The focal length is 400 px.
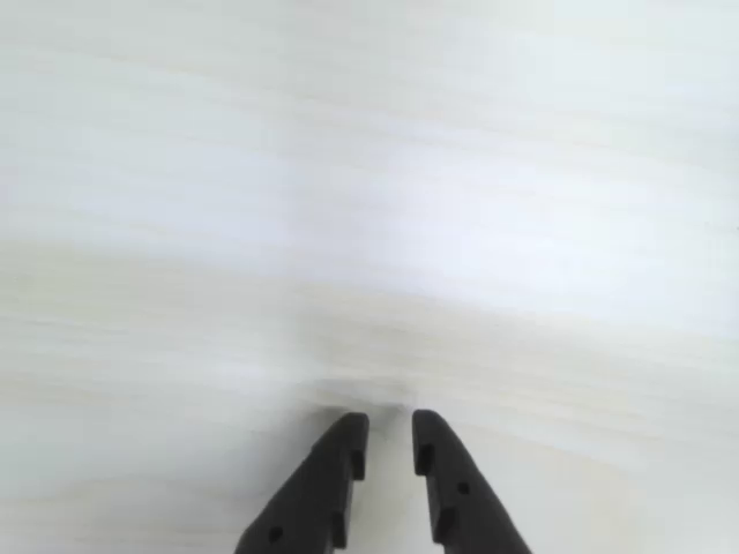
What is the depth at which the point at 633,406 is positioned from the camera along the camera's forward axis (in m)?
0.13

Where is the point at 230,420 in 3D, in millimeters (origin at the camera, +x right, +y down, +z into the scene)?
(-33, 36, 123)

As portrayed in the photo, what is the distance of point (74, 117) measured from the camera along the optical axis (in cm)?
12.0

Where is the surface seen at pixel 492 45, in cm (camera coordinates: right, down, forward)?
(4.8, -7.9, 12.4)

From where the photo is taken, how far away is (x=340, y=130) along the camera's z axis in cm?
12.3

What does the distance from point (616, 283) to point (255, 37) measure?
5.30 inches

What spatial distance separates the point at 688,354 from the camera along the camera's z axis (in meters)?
0.13

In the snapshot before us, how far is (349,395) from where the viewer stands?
0.12m

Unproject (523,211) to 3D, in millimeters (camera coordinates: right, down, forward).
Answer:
(58, -29, 125)

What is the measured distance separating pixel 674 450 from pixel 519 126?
115 millimetres

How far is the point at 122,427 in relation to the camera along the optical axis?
123mm

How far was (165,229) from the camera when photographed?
0.400 ft

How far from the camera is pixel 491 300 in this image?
0.12 m

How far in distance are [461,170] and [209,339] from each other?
9.4 cm

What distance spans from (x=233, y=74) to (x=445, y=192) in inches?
2.90

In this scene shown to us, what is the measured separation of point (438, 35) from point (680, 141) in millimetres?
84

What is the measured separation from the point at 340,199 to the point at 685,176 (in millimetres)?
110

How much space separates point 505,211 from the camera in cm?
12.5
